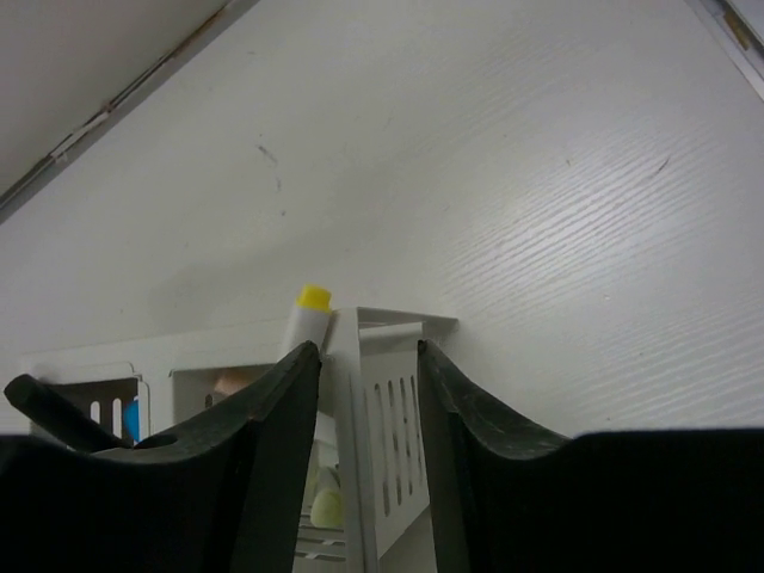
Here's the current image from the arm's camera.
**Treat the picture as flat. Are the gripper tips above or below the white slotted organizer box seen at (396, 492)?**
above

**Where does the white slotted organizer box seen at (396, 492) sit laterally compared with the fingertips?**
0.4 inches right

